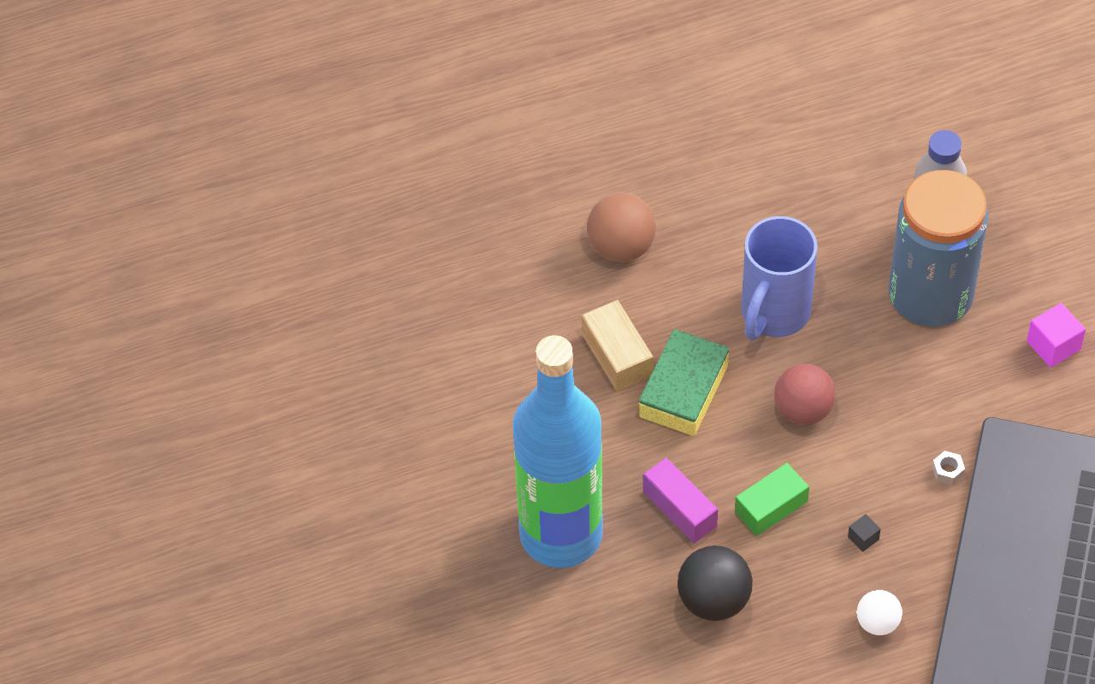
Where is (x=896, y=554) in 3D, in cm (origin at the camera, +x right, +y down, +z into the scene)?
(31.5, 19.2, 260.8)

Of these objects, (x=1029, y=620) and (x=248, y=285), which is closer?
(x=1029, y=620)

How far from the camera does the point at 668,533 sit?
8.613ft

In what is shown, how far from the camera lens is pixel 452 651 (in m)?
2.56

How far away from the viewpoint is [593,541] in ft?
8.52

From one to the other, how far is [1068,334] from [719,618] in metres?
0.44

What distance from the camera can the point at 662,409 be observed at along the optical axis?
266.3 cm

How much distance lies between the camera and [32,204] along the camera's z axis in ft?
9.34

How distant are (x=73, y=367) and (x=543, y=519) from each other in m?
0.51

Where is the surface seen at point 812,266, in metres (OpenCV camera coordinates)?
(0.245, -0.070, 2.669)

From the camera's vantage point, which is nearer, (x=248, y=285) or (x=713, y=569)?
(x=713, y=569)

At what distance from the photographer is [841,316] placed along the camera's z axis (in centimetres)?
275.1

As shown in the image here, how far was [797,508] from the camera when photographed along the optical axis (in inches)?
103.73

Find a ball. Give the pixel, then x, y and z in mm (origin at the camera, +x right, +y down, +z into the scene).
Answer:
[621,227], at (70, -109, 2740)

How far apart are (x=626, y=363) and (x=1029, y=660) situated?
462 mm

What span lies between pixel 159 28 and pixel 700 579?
2.855ft

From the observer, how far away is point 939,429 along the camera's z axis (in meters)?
2.68
